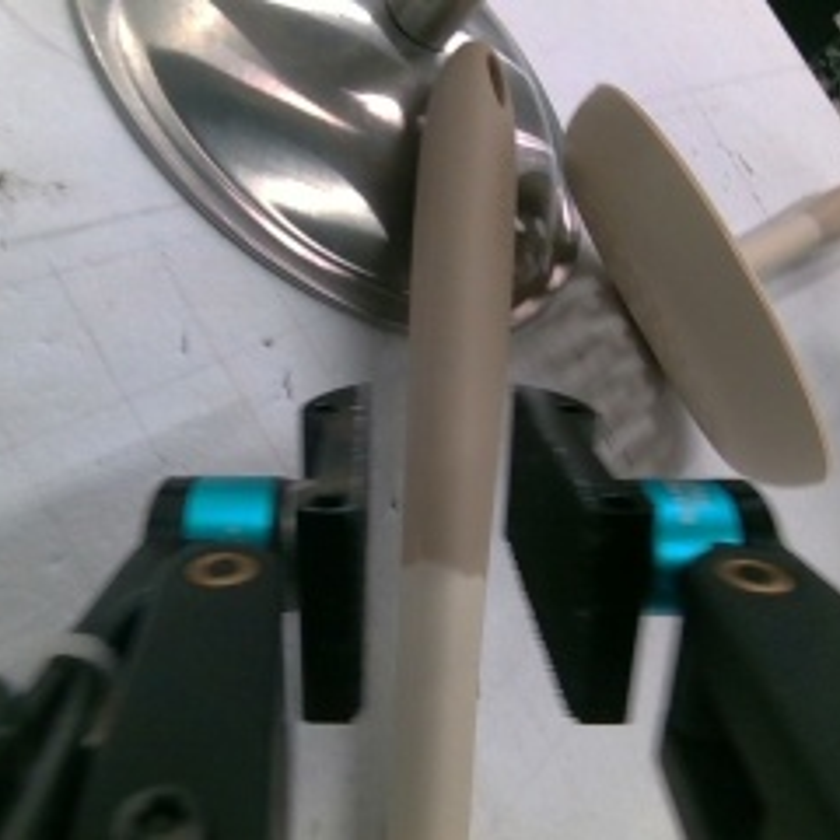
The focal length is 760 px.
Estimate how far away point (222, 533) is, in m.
0.077
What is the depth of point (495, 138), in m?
0.146
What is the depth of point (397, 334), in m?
0.163
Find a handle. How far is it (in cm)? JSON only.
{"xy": [467, 169], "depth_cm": 13.7}
